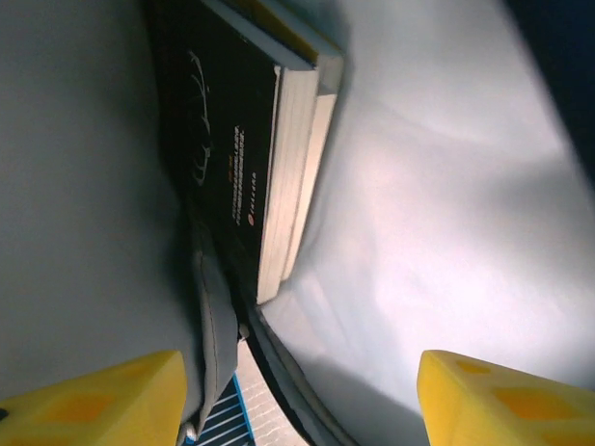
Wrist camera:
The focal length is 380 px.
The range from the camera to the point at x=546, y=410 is 6.5 cm.
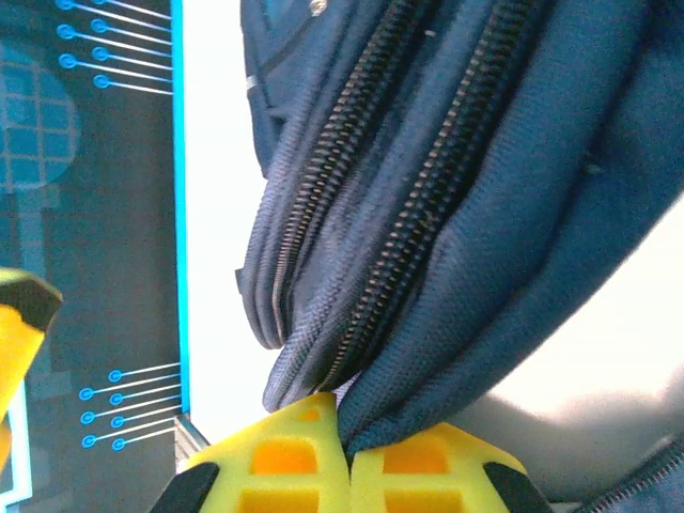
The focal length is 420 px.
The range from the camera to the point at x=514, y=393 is 22.0 cm.
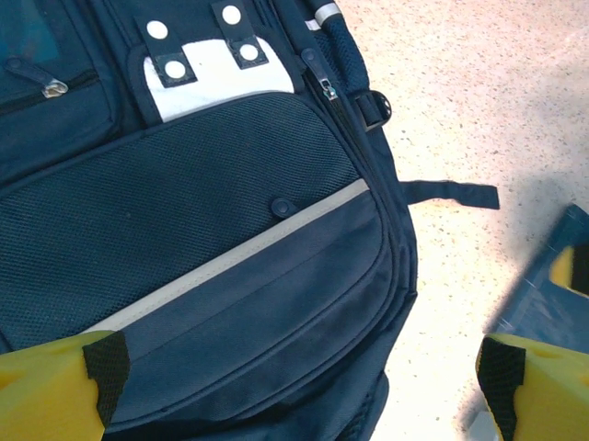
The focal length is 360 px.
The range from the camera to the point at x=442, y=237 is 33.6 cm.
